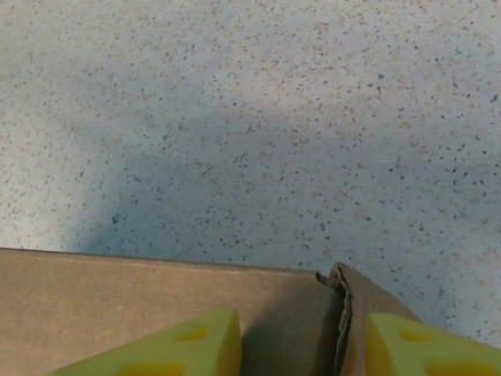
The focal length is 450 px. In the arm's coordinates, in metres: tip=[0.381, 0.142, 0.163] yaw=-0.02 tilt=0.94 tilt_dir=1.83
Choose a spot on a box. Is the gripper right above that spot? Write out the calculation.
Box: pixel (16, 313)
Where the gripper would land: (304, 335)
Gap right in the picture ≈ -0.081 m
Gap up in the picture ≈ 0.007 m
Picture right, in the arm's axes = (cos(yaw), sin(yaw)) = (cos(-0.02), sin(-0.02)) = (1.000, -0.020)
Picture up, in the arm's axes = (-sin(yaw), cos(yaw)) = (0.020, 1.000)
Move = gap right × picture right + gap up × picture up = -0.081 × (1.000, -0.020) + 0.007 × (0.020, 1.000) = (-0.081, 0.009) m
Goal = tip + move = (0.381, 0.142) + (-0.081, 0.009) = (0.300, 0.151) m
Length of the move = √((-0.081)² + 0.009²) = 0.081 m
Lined up (within 0.02 m)? 0.081 ≥ 0.02, so no
